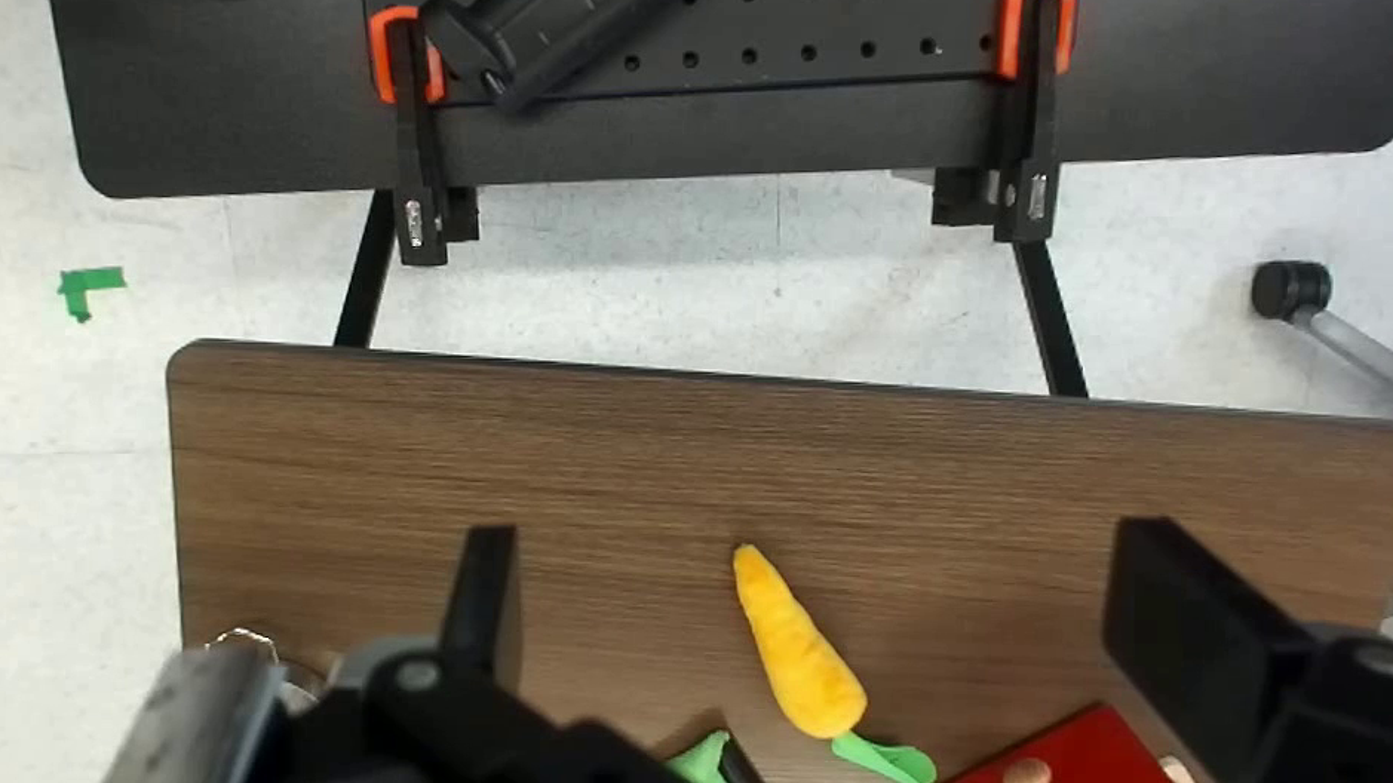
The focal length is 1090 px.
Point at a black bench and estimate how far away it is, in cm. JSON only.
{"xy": [205, 86], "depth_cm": 50.5}
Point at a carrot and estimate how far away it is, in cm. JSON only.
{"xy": [798, 650], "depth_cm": 53.4}
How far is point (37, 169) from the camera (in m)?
1.28
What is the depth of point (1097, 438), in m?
0.54
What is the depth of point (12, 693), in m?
1.50
